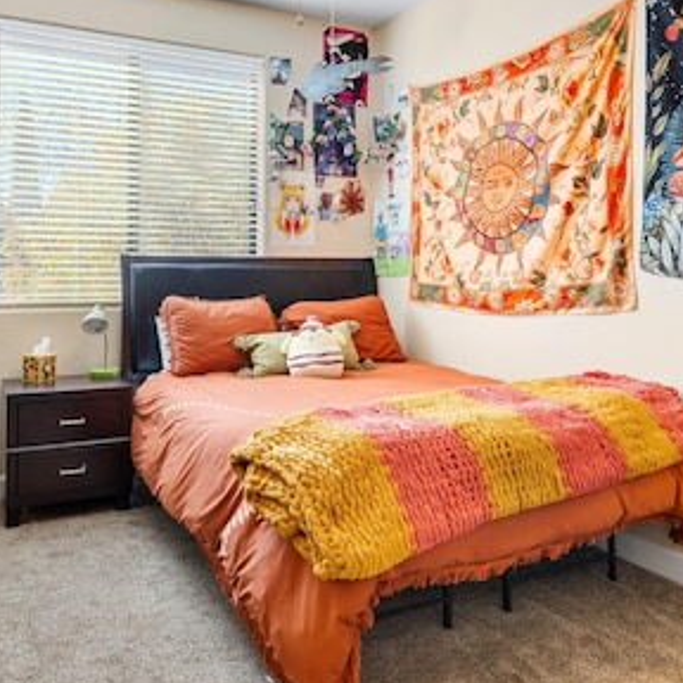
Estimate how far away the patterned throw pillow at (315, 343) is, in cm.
310.9
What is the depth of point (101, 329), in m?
3.320
